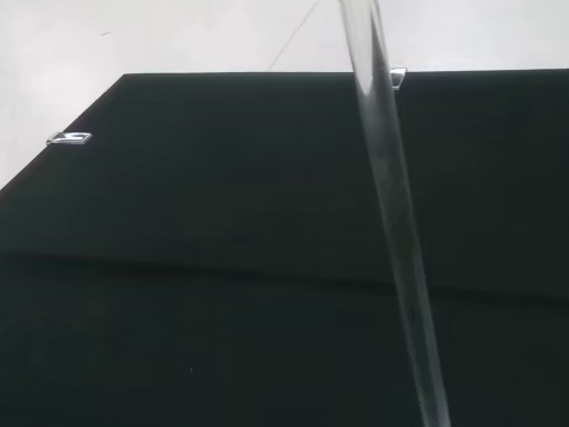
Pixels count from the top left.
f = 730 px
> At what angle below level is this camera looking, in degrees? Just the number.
35
